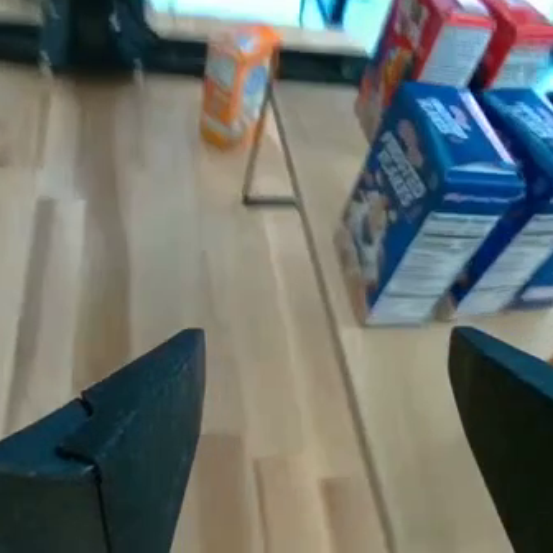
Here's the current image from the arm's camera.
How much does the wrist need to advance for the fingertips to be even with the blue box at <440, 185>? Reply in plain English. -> For the fingertips to be even with the blue box at <440, 185>, the arm must advance 0.135 m.
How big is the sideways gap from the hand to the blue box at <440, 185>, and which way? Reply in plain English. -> Relative to the jaws, the side-to-side position of the blue box at <440, 185> is 0.059 m right.
